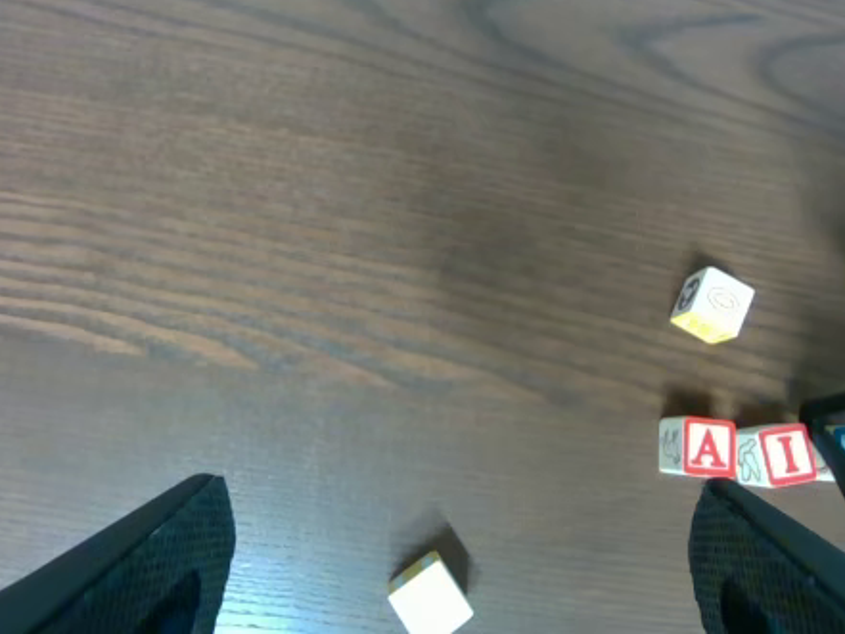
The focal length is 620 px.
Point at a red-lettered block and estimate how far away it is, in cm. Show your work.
Position in the image: (696, 452)
Endpoints: (660, 444), (735, 448)
Size in pixels = sqrt((735 - 660)^2 + (448 - 444)^2) = 75 px
Physical size: about 3.8 cm
Distance from the camera = focal length * physical size / size in pixels = 620 * 3.8 / 75 = 31.4 cm
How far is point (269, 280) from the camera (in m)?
0.35
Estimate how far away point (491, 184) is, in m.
0.38
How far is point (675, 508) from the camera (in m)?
0.35
